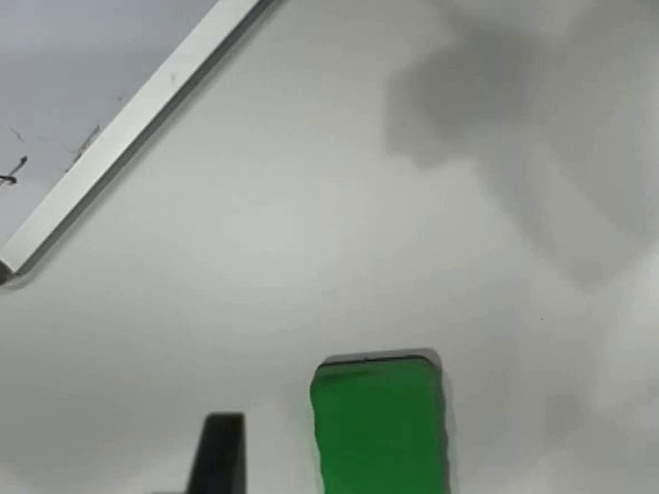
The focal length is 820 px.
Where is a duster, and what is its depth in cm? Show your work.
Position in the image: (384, 468)
Edge pixels: (320, 472), (451, 462)
Size in the image = sqrt((451 - 320)^2 + (472 - 462)^2) = 131 px
Actual size: about 5.9 cm
Distance = focal length * actual size / size in the image = 820 * 5.9 / 131 = 36.9 cm
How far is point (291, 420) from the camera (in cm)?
38.4
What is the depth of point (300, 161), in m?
0.35
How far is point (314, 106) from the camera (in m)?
0.34
